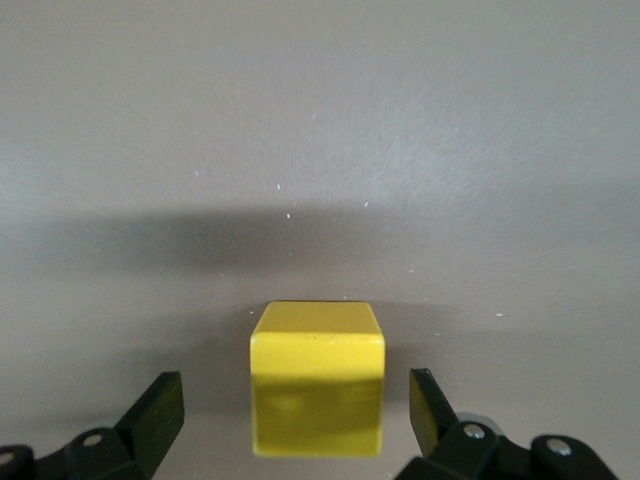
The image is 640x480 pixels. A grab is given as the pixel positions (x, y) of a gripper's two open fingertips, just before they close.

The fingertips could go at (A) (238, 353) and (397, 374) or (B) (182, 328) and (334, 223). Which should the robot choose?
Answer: A

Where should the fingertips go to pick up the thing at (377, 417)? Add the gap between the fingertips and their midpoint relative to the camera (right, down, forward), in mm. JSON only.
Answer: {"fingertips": [[239, 365], [397, 366]], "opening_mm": 74, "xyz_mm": [-2, 58, 180]}

